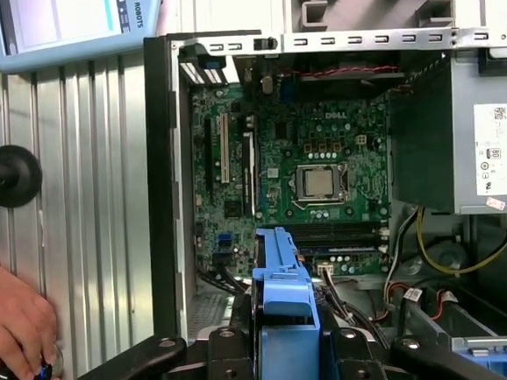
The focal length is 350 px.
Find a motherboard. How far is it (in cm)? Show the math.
Location: (301, 165)
Edge pixels: (194, 180), (387, 178)
Size in the image = √((387 − 194)² + (180 − 178)²) = 193 px
Actual size ≈ 24.4 cm
Distance = focal length × actual size ÷ size in the image = 350 × 24.4 ÷ 193 = 44.2 cm
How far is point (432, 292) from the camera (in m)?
0.41
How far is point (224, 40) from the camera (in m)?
0.28
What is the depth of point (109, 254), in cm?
46.1
